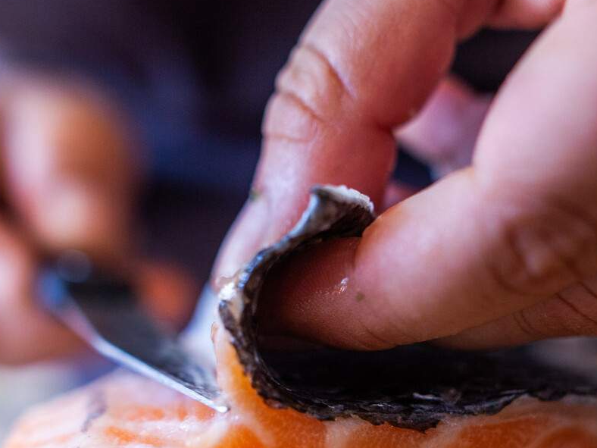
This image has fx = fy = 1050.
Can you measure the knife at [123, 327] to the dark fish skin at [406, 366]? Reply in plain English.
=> Approximately 7.1 cm.
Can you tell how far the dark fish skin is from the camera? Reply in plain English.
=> Roughly 19.2 cm.
